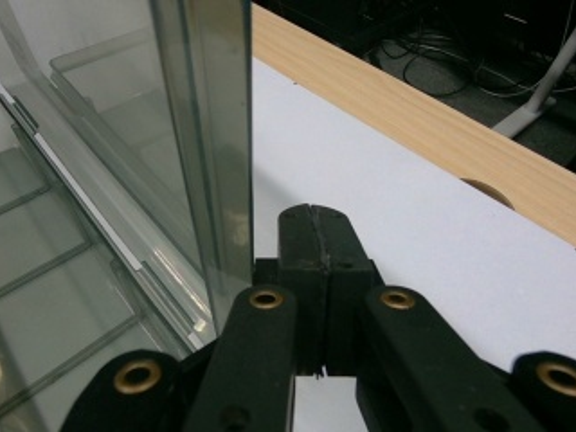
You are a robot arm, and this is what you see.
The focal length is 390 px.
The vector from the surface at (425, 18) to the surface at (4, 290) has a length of 199.5 cm.
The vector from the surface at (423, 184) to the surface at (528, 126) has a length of 141.2 cm.
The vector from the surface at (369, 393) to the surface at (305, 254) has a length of 2.9 cm.
